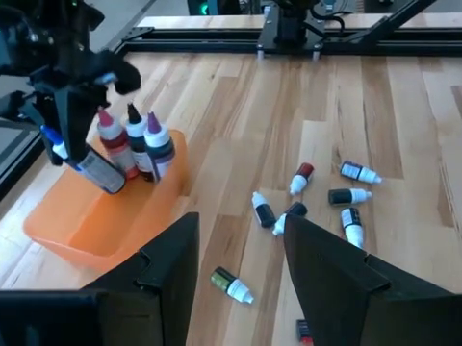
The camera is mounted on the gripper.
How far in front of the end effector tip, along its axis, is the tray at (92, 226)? 25.7 centimeters.
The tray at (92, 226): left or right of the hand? Left.
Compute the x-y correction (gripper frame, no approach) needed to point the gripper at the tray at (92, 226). 17.3 centimeters to the left, 14.2 centimeters down.
